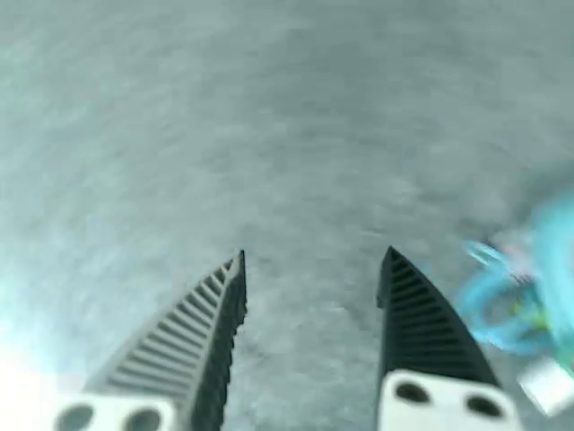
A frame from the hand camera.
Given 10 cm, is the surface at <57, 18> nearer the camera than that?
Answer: no
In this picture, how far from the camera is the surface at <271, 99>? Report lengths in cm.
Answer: The camera is 24.5 cm from the surface at <271, 99>.
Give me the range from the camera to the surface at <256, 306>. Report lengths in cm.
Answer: It's 25.0 cm away.
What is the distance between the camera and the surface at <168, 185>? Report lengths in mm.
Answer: About 248 mm.
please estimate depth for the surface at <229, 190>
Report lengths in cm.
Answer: Estimated at 24.8 cm.
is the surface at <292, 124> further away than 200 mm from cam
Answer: yes
